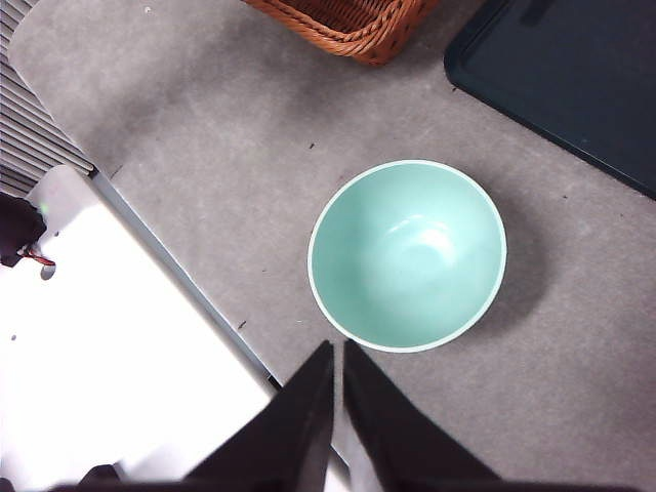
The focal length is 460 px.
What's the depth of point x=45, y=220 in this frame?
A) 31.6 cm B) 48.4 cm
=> B
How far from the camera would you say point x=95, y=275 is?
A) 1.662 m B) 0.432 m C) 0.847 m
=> B
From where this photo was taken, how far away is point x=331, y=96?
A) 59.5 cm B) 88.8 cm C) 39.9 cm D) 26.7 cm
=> C
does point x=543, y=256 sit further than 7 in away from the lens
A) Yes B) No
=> A
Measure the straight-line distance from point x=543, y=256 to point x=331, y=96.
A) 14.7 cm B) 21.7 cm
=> B
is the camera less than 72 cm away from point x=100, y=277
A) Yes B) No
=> A
